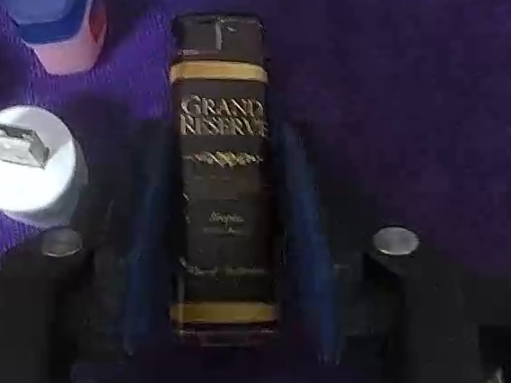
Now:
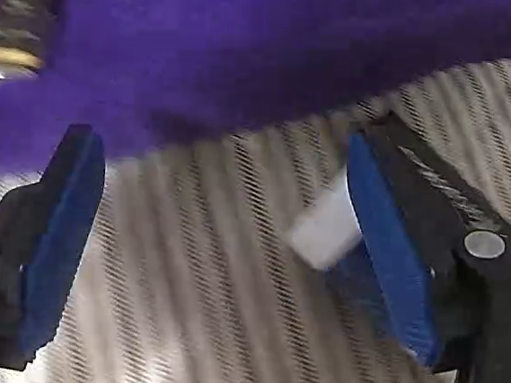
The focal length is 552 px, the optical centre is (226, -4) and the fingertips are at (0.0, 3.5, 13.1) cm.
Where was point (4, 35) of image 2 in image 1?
[211, 276]
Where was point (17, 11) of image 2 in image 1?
[221, 229]
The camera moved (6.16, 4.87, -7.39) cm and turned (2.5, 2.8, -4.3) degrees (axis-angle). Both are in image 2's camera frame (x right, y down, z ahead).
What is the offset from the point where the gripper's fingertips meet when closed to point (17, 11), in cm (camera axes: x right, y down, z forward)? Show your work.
In image 1: (221, 229)
Lens distortion: noticeable, but triangulation still works here
Without the rotation = (221, 229) rotated by (-2.5, -2.8, 4.3) degrees = (175, 256)
Parallax in y = 256 - 11 = 245 px
Pixels from centre = 256 - (-4) = 260 px
Depth = (focal length * move down - pixels from centre * move ahead) / parallax = (552 * 4.87 - 260 * (-7.39)) / 245 = (2688.24 - (-1921.4)) / 245 = 4609.64 / 245 = 18.8 cm
Right of the camera ≈ -7.5 cm
Down from the camera ≈ 0.5 cm
From the fingertips = (right, down, depth) - fingertips = (-7.5, 0.5, 18.8) - (0.0, 3.5, 13.1) = (-7.5, -3.0, 5.7) cm
Would the fingertips close on that exact spot? no
